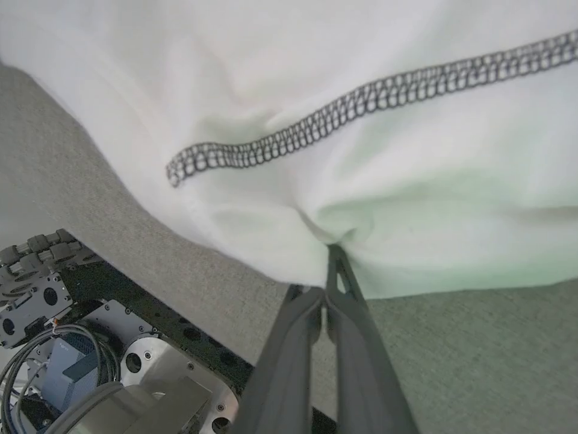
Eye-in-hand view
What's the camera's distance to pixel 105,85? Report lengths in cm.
The depth is 10.2 cm.

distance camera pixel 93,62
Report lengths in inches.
4.0 in from the camera.

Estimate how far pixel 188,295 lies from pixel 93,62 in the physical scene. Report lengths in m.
About 0.096 m, straight-line.

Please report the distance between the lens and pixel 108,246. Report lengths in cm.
15.5 cm or so.

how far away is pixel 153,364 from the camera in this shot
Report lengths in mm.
Approximately 394 mm.

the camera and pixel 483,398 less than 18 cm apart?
Yes.

